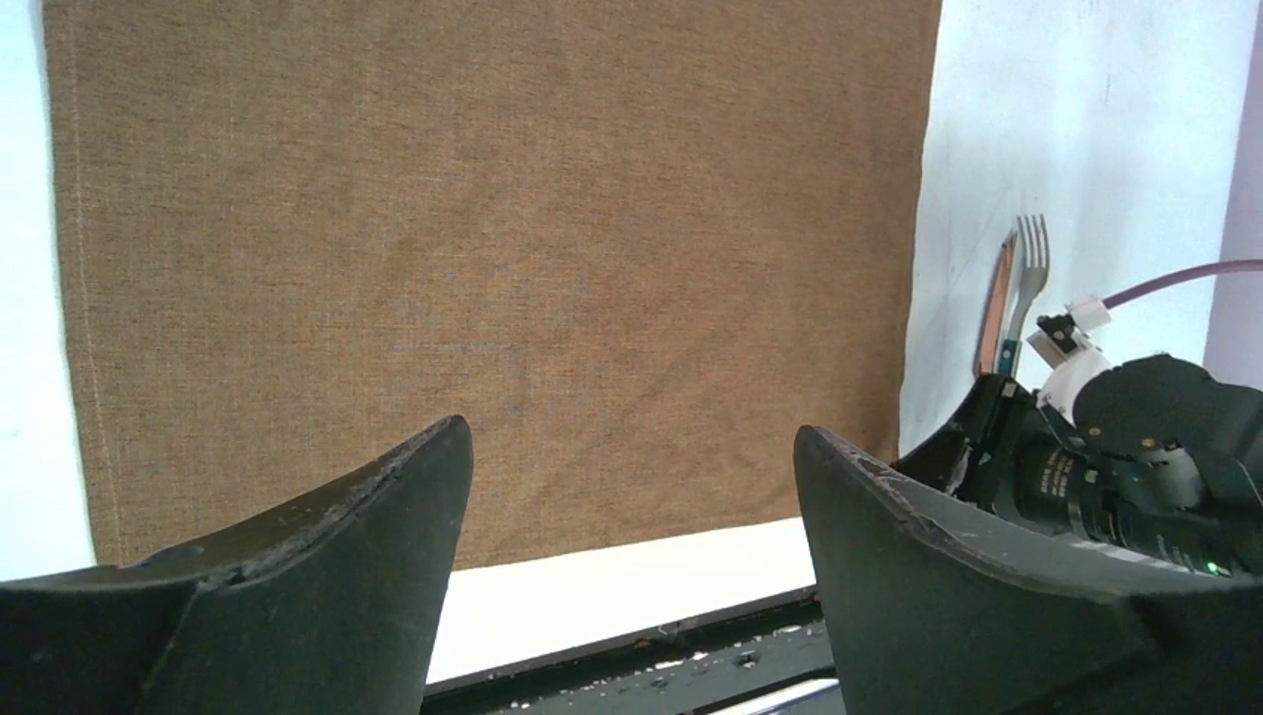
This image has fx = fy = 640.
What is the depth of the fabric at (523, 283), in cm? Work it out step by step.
Actual size ≈ 47.7 cm
Endpoints: (63, 283), (910, 283)
Apparent size = 910 − 63 = 847 px
Depth = focal length × actual size ÷ apparent size = 640 × 47.7 ÷ 847 = 36.0 cm
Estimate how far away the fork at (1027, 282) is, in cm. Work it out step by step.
Actual size ≈ 12.4 cm
Endpoints: (1016, 363), (1037, 214)
Apparent size = √((1037 − 1016)² + (363 − 214)²) = 150 px
Depth = focal length × actual size ÷ apparent size = 640 × 12.4 ÷ 150 = 52.9 cm
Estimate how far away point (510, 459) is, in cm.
34.5
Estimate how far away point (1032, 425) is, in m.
0.39
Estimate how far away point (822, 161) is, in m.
0.41
